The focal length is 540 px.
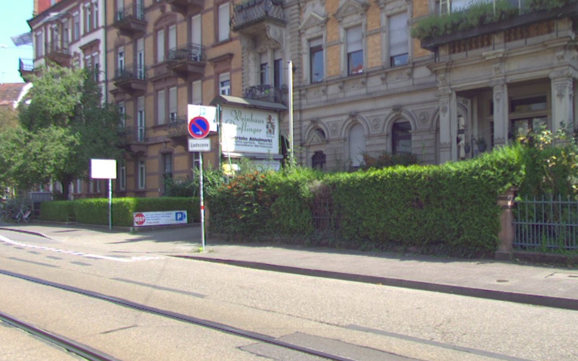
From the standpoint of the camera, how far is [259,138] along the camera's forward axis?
63.8ft

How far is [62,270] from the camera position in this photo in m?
12.6

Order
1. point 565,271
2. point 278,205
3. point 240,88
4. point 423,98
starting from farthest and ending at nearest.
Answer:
point 240,88
point 423,98
point 278,205
point 565,271

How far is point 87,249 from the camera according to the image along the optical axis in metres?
18.7

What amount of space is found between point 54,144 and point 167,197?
24.4 ft

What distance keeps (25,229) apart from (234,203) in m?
19.6

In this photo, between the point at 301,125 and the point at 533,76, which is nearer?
the point at 533,76

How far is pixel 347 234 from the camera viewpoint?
44.8ft

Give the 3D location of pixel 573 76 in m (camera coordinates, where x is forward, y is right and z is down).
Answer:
(13.50, 7.44, -2.66)

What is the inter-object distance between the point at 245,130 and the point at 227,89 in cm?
976

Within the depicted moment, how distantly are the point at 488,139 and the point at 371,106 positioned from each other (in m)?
5.22

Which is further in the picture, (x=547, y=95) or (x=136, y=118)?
(x=136, y=118)

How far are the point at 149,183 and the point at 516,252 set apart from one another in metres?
26.7

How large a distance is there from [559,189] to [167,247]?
11.8 meters

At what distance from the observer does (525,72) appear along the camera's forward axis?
14213 mm

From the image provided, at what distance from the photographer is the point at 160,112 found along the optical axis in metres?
33.2

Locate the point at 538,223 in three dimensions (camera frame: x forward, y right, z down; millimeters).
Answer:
(10030, 4817, 813)

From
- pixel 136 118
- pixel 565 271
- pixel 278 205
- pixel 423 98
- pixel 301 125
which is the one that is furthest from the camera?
pixel 136 118

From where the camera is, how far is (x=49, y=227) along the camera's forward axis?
3148 centimetres

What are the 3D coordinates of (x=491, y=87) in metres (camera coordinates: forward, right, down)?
(16.87, 6.51, -2.90)

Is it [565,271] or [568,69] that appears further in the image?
[568,69]

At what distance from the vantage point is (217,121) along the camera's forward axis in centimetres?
1824

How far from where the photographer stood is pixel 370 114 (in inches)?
820
